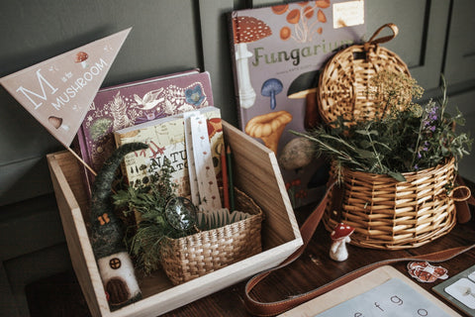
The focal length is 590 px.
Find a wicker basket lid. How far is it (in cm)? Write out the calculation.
Location: (355, 78)
Edges: (322, 118), (397, 27)
Span in pixels = sqrt((397 - 322)^2 + (118 - 27)^2) = 118 px
Actual span: about 22.7 cm
Distance = focal length * actual span / span in pixels = 590 * 22.7 / 118 = 113.5 cm
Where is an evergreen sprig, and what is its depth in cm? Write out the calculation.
Location: (149, 217)
Edges: (145, 273), (152, 166)
Span in pixels = sqrt((152 - 145)^2 + (273 - 166)^2) = 107 px
Actual span: about 16.6 cm
Distance = focal length * actual span / span in pixels = 590 * 16.6 / 107 = 91.5 cm
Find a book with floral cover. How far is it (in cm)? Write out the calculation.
Location: (138, 110)
Edges: (75, 143), (207, 72)
Span in pixels = sqrt((207 - 75)^2 + (143 - 72)^2) = 150 px
Actual span: about 23.8 cm
Distance = focal length * actual span / span in pixels = 590 * 23.8 / 150 = 93.6 cm
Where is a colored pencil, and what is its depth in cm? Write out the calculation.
Location: (230, 177)
Edges: (228, 146), (232, 211)
Span in pixels = sqrt((232 - 228)^2 + (211 - 146)^2) = 65 px
Actual span: about 11.1 cm
Distance = focal length * actual span / span in pixels = 590 * 11.1 / 65 = 100.8 cm
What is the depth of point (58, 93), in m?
0.88
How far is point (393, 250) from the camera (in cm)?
100.4
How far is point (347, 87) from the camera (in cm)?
113.9
